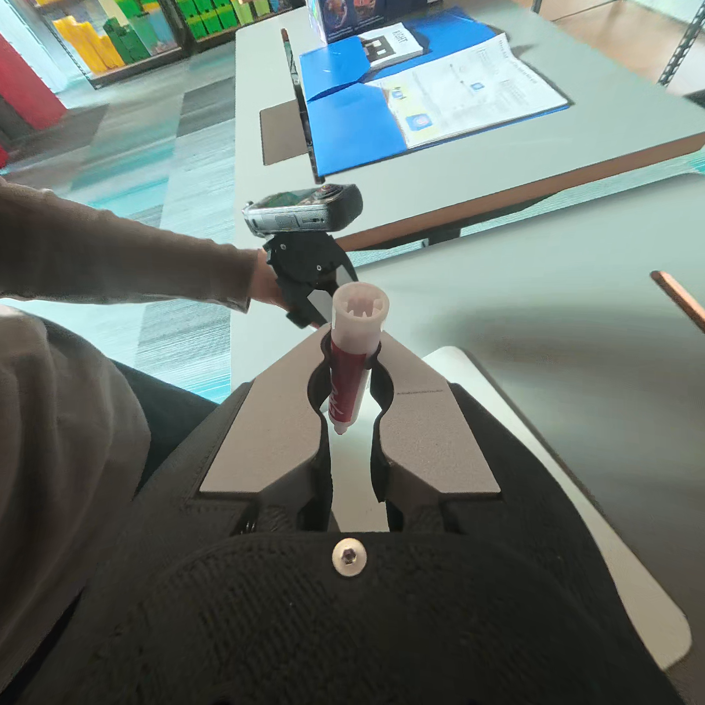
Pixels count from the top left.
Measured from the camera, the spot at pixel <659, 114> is 18.3 inches away.
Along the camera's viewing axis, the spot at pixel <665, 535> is 10.6 inches out.
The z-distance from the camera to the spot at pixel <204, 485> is 2.6 inches.
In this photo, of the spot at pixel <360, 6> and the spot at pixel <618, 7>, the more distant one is the spot at pixel <618, 7>.
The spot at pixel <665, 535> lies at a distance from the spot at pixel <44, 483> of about 21.3 inches.
